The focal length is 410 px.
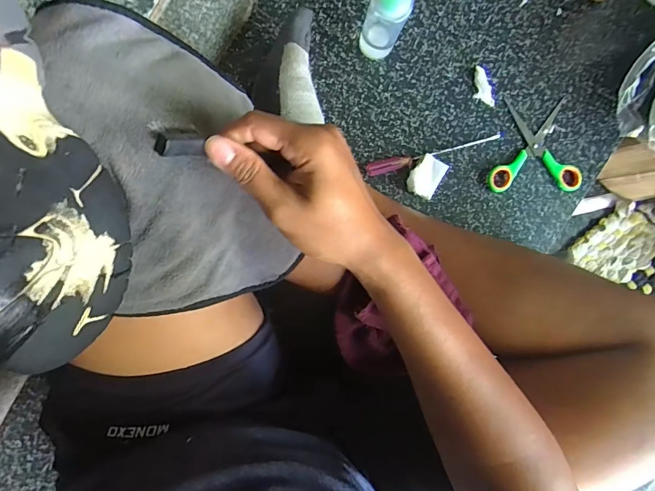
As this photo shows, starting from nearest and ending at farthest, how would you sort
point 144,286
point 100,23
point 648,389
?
point 100,23, point 144,286, point 648,389

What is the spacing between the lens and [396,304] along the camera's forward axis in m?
0.289

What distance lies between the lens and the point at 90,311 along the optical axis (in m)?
0.255

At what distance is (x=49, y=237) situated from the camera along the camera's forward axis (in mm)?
230

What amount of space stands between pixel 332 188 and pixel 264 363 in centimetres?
23.5

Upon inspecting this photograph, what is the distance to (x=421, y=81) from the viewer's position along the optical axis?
0.534 meters

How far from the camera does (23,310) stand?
0.218 metres

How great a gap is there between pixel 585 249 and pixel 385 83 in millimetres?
458

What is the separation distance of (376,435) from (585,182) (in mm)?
428

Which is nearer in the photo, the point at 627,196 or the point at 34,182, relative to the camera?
the point at 34,182

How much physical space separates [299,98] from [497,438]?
376 mm

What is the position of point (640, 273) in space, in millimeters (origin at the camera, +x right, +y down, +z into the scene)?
(545, 49, 717)

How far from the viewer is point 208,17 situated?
435 mm

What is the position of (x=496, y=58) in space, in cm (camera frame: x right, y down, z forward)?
(22.0, -24.3, 53.5)

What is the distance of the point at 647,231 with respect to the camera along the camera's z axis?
0.708 metres

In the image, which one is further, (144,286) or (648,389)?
(648,389)

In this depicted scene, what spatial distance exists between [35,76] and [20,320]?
13.7cm

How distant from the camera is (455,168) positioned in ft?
1.795

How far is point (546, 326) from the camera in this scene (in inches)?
15.57

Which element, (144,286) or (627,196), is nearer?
(144,286)

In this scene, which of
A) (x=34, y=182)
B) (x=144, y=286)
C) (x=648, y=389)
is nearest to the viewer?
(x=34, y=182)

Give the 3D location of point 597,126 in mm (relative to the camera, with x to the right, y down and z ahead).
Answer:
(360, -159, 549)

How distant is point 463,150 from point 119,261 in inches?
17.28
